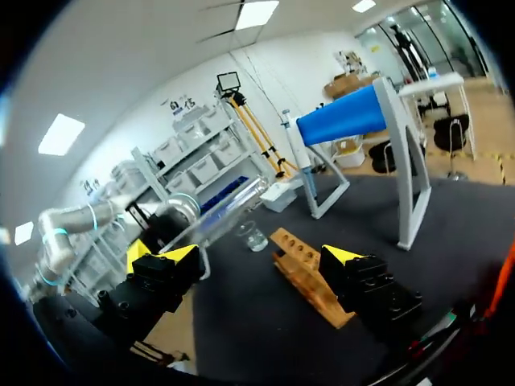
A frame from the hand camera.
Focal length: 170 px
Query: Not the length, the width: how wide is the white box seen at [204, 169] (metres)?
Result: 0.252 metres
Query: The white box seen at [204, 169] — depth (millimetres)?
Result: 1734 millimetres
